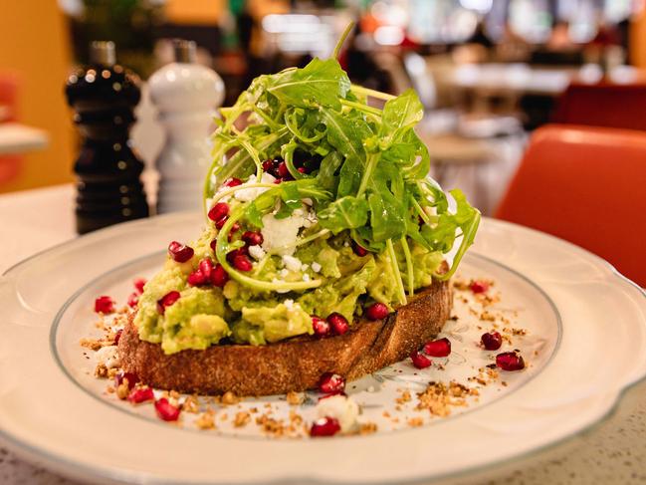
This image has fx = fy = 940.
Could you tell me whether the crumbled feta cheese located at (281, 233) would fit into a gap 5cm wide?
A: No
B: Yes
B
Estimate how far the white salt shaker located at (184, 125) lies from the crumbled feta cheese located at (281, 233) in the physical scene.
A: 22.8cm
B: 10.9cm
A
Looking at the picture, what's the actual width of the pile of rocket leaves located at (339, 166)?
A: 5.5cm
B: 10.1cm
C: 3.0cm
B
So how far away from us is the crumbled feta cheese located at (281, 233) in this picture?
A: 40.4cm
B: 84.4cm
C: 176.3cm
A
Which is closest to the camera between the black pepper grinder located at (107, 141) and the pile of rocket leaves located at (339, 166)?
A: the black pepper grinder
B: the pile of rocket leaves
B
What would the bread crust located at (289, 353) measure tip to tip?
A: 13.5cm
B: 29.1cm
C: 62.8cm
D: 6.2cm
A
